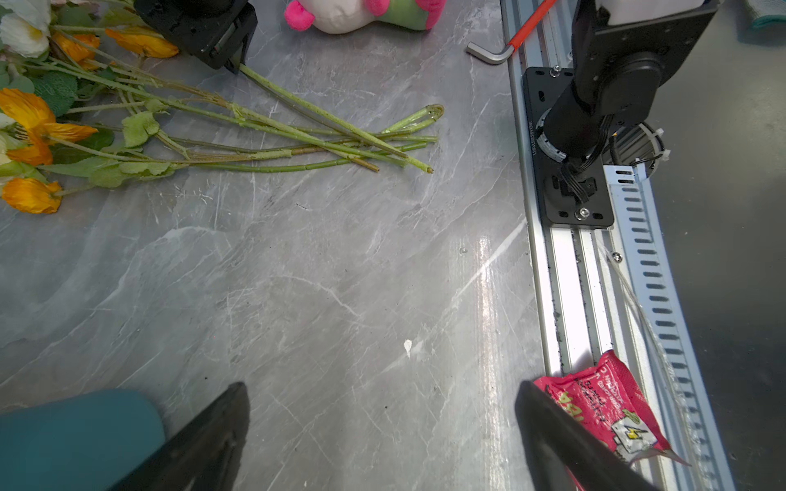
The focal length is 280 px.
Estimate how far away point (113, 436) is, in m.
0.19
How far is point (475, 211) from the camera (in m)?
0.29
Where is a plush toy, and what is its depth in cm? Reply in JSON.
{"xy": [334, 16], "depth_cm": 32.8}
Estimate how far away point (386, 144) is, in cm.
30.5
